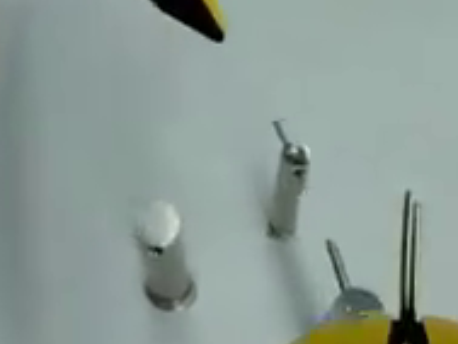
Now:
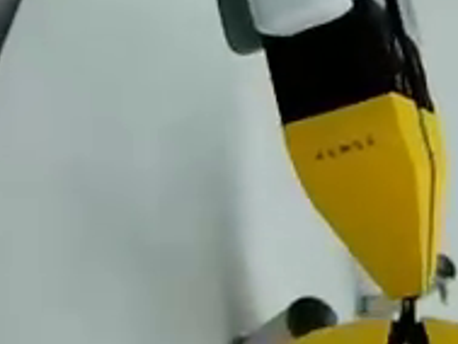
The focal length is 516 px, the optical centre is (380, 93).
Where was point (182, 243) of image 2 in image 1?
[94, 205]
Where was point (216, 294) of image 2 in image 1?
[128, 241]
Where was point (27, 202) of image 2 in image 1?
out of view
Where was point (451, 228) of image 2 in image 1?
[360, 135]
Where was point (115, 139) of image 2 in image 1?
[31, 138]
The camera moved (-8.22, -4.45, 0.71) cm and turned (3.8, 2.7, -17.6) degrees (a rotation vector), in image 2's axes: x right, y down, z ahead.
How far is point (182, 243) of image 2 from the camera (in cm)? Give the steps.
In image 1: (94, 205)
Lens distortion: too large to triangulate
Depth ≈ 21.7 cm
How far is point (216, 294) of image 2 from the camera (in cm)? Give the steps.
In image 1: (128, 241)
Lens distortion: too large to triangulate
Depth ≈ 21.0 cm
